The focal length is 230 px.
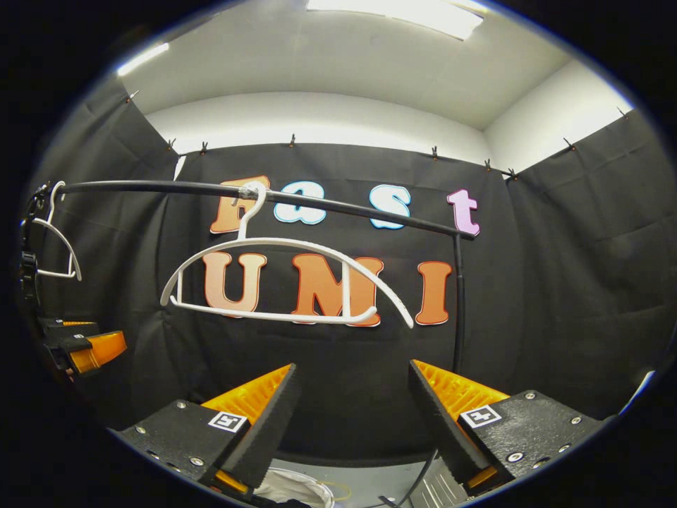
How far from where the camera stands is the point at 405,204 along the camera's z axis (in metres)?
1.027

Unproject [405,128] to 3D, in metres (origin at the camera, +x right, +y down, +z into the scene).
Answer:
(0.641, -1.419, 1.843)

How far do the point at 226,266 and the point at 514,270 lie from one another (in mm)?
1509

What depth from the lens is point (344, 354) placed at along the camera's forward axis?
0.851 meters

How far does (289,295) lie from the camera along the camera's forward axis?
3.134ft

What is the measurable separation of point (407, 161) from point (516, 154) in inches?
64.67

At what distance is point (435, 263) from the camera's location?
94.7 centimetres

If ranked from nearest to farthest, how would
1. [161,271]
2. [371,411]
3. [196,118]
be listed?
[371,411] < [161,271] < [196,118]

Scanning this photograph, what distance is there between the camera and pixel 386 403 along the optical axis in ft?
2.515

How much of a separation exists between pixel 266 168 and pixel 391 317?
104.2 centimetres

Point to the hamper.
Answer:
[294,487]

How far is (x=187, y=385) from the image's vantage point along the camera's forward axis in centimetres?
82.9

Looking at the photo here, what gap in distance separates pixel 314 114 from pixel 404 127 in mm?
889

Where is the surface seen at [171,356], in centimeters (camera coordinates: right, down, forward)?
(-90.0, 60.7, 83.7)

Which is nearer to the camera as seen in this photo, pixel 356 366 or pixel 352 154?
pixel 356 366

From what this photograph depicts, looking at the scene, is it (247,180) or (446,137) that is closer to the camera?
(247,180)

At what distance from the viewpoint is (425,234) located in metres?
0.997

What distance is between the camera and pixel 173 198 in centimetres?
100.2
